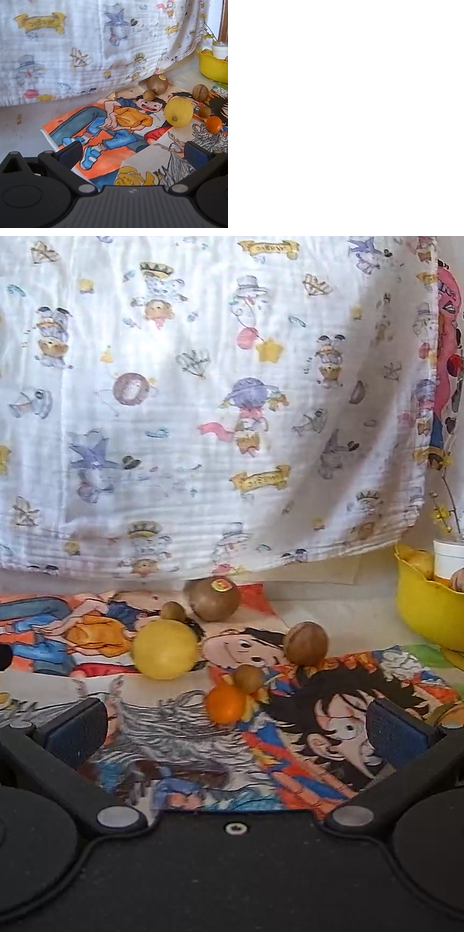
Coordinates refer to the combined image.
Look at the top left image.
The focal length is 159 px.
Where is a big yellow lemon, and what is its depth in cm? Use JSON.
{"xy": [178, 112], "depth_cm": 26.8}
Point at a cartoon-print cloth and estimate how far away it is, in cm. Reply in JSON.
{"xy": [80, 26], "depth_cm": 20.1}
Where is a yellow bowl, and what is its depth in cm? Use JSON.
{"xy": [220, 67], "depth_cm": 49.4}
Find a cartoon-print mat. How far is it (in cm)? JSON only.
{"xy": [123, 118], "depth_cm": 29.7}
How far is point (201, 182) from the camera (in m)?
0.063
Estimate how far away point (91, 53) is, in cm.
23.0
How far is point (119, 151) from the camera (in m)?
0.220
